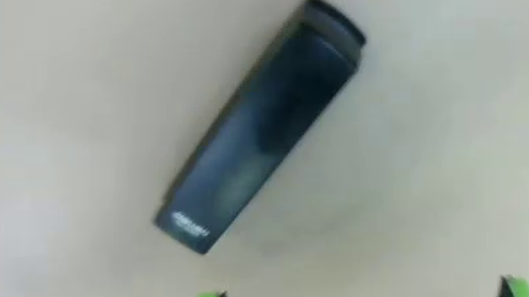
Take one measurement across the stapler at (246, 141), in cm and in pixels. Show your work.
Actual size ≈ 12.3 cm
Endpoints: (173, 236), (345, 16)
Apparent size = √((345 - 173)² + (236 - 16)²) = 279 px
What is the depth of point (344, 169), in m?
0.234
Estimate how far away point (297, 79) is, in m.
0.169
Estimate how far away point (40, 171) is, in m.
0.229
